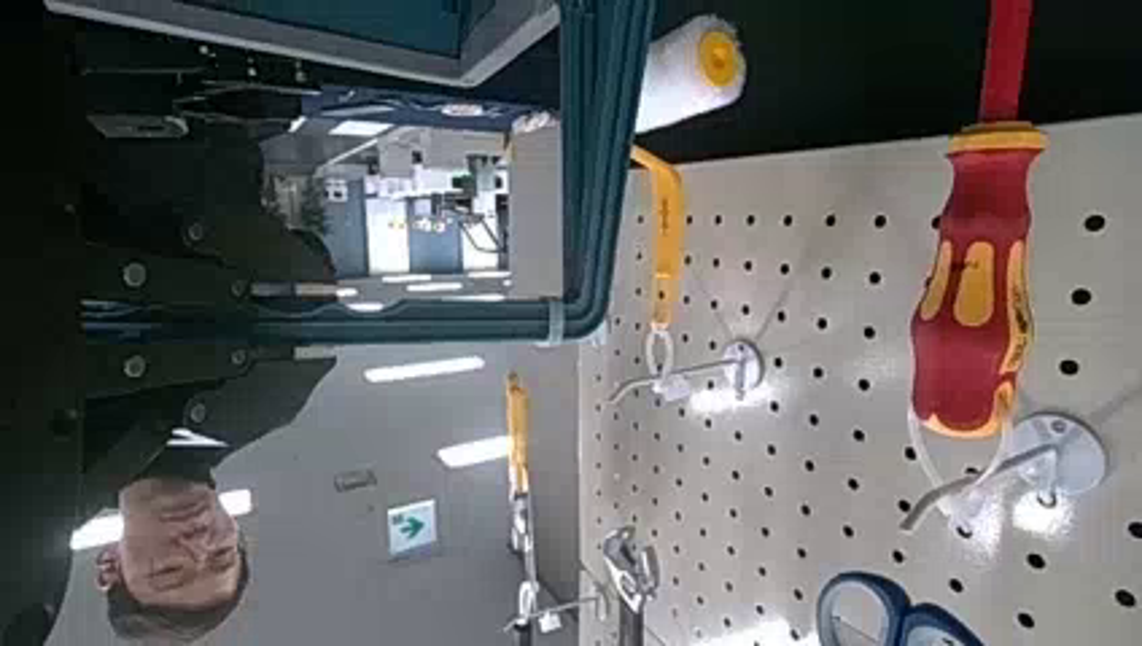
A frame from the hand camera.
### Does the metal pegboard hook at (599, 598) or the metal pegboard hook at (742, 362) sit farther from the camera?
the metal pegboard hook at (599, 598)

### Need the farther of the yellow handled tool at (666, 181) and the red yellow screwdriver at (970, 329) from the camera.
the yellow handled tool

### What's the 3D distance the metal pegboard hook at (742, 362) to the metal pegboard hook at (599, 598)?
0.34 m

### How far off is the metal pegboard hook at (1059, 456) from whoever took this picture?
0.24 m

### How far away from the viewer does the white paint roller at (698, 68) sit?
0.27 m

